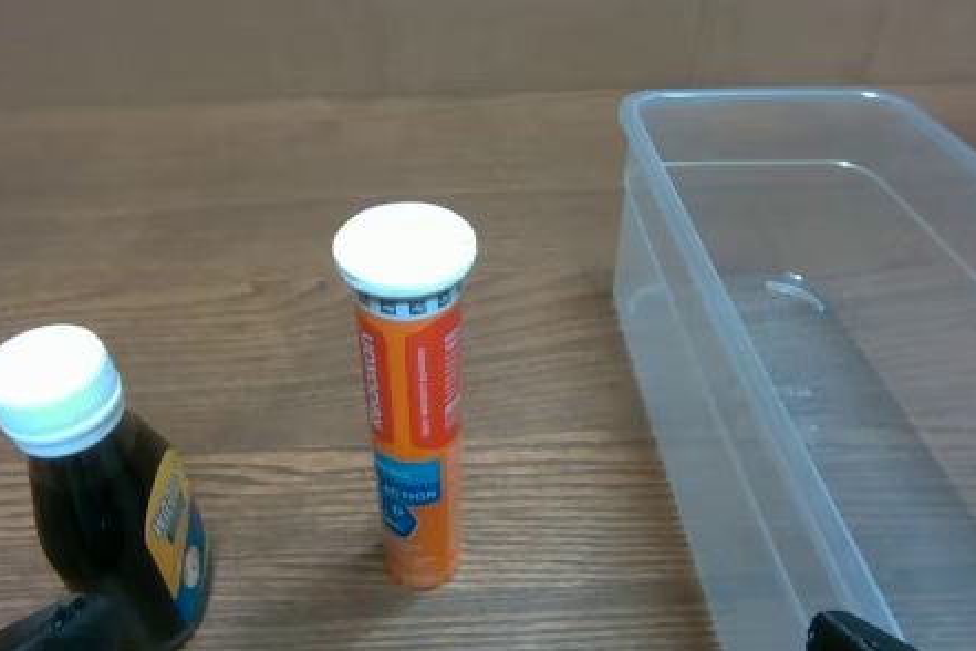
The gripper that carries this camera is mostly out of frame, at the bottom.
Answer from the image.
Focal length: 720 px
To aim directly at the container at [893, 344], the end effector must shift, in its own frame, down.
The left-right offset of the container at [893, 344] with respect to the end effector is 202 mm to the right.
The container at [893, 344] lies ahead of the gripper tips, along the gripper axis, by 235 mm.
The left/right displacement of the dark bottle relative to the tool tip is 91 mm to the left.
